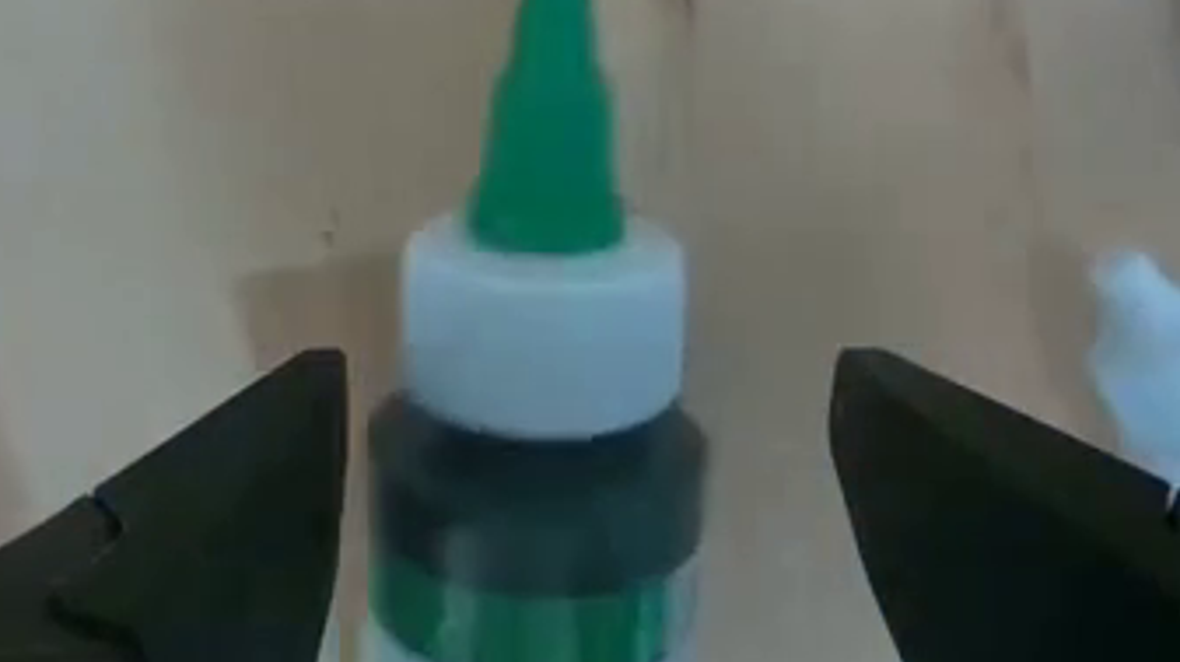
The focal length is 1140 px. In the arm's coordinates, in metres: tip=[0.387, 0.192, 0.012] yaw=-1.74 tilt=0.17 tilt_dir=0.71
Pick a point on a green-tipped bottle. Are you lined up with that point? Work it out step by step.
Green-tipped bottle: pixel (537, 446)
Where the gripper would land: (594, 389)
Error right in the picture ≈ -0.005 m
Error up in the picture ≈ -0.003 m
Picture right, in the arm's axes = (cos(yaw), sin(yaw)) = (cos(-1.74), sin(-1.74)) = (-0.168, -0.986)
Picture up, in the arm's axes = (-sin(yaw), cos(yaw)) = (0.986, -0.168)
Move = error right * picture right + error up * picture up = -0.005 * (-0.168, -0.986) + (-0.003) * (0.986, -0.168) = (-0.002, 0.005) m
Target = tip + move = (0.387, 0.192) + (-0.002, 0.005) = (0.385, 0.197) m
Distance to move = sqrt((-0.002)^2 + 0.005^2) = 0.005 m
Lined up (within 0.02 m)? 0.005 < 0.02, so yes
